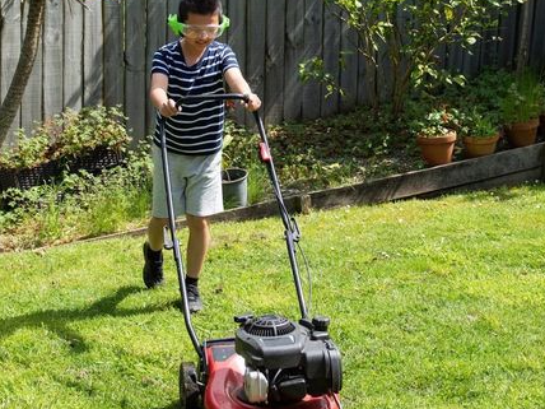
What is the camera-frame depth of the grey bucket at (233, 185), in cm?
801.6
